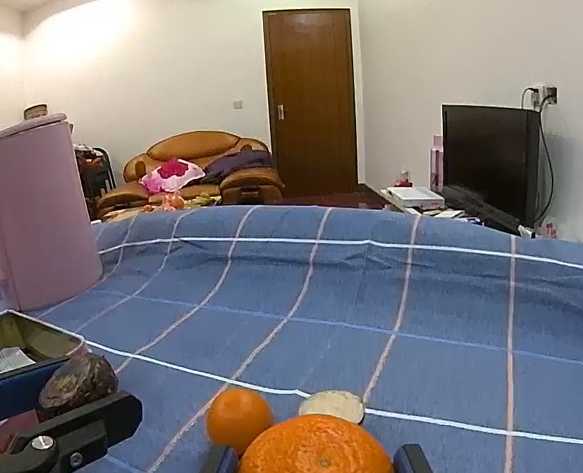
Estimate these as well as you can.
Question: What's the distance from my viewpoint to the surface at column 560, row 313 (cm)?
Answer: About 28.5 centimeters

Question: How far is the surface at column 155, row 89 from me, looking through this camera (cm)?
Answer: About 409.1 centimeters

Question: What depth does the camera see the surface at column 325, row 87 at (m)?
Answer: About 4.295 meters

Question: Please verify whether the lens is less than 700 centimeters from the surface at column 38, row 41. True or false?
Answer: True

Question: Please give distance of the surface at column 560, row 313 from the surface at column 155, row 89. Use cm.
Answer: About 443.6 centimeters

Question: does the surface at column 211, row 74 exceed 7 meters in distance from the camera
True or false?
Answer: False

